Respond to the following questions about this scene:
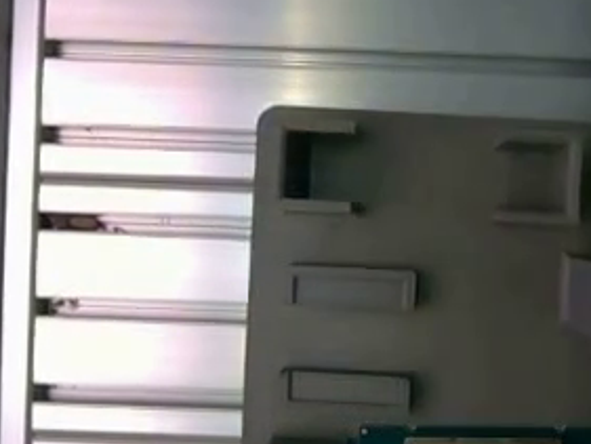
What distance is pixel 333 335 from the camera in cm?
37.8

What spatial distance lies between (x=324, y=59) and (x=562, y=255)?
0.462 ft

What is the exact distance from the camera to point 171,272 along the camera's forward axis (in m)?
0.397

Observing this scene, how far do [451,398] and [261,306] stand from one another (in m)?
0.095

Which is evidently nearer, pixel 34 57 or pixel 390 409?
pixel 390 409

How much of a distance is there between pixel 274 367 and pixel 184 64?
14.4 cm

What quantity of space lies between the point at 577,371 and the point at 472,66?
148 mm

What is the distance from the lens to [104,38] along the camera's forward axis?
0.400m

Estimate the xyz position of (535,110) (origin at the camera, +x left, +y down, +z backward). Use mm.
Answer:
(-110, -51, -370)

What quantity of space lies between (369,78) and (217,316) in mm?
129

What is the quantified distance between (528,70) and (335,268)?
4.99 inches

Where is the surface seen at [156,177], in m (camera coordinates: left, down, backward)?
(0.062, -0.020, -0.398)

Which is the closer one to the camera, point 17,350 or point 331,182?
point 331,182

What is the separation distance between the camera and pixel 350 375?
36.9 cm

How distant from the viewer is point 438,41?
14.83 inches

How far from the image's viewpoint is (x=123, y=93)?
39.9 centimetres

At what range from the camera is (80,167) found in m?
0.403

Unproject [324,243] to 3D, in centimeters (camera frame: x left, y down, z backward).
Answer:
(-1.4, 0.9, -37.9)

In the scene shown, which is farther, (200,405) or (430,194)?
(200,405)

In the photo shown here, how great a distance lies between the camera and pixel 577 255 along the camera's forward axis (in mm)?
363

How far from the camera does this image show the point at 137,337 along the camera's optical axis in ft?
1.311
